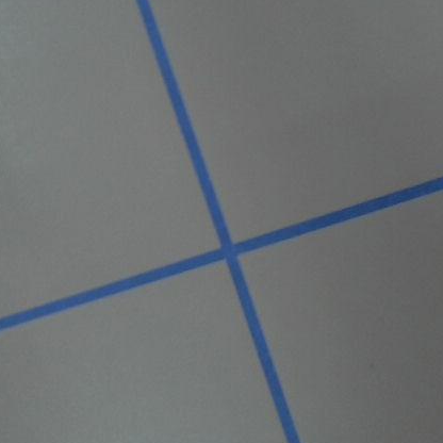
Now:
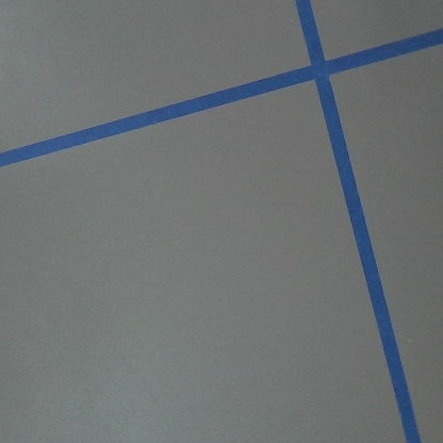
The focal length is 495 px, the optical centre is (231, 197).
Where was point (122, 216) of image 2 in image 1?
[71, 381]
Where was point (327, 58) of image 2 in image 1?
[234, 241]
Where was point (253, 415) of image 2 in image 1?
out of view
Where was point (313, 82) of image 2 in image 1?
[224, 261]
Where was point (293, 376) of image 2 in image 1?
out of view
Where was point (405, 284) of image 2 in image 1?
[317, 433]
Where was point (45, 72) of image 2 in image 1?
[1, 260]
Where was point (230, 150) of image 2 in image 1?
[159, 321]
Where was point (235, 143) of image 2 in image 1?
[163, 314]
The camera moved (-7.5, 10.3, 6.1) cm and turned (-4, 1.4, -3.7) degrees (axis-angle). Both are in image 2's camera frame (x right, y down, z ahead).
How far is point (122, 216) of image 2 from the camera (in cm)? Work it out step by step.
In image 1: (71, 381)
Lens distortion: small
Without the rotation = (71, 381) rotated by (4, -1.4, 3.7) degrees = (51, 333)
Parallax in y = 333 - 216 = 117 px
Pixels from centre = 333 - 197 = 136 px
Depth = (focal length × move down - pixels from centre × move ahead) / parallax = (495 × 10.3 - 136 × 6.1) / 117 = (5098.5 - 829.6) / 117 = 4268.9 / 117 = 36.5 cm
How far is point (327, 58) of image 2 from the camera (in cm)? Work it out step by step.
In image 1: (234, 241)
Lens distortion: small
Without the rotation = (234, 241) rotated by (4, -1.4, 3.7) degrees = (220, 206)
Parallax in y = 206 - 58 = 148 px
Pixels from centre = 206 - 197 = 9 px
Depth = (focal length × move down - pixels from centre × move ahead) / parallax = (495 × 10.3 - 9 × 6.1) / 148 = (5098.5 - 54.9) / 148 = 5043.6 / 148 = 34.1 cm
